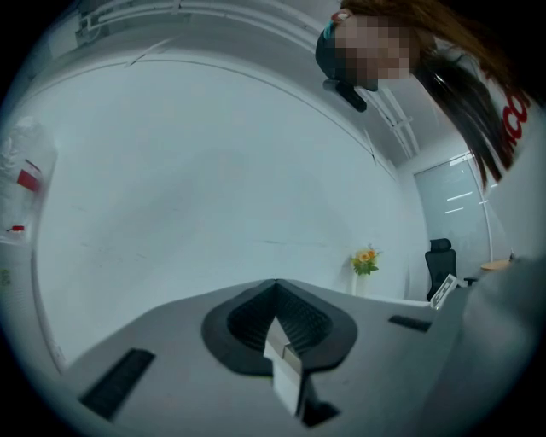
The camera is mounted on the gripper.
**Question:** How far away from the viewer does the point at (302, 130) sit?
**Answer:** Estimated at 26.8 inches.

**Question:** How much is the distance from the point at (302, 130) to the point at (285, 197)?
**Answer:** 19.1 inches or so.

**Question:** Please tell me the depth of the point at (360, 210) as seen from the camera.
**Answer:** I'd estimate 31.1 inches.

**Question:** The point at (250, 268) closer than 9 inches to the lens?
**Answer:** no

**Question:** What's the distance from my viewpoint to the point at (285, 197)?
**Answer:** About 20.9 inches from the camera.

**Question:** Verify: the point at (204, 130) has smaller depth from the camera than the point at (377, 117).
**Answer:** yes

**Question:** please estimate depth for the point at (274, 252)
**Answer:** About 18.2 inches from the camera.

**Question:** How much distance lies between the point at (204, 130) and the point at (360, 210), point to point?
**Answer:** Estimated: 39.2 inches.

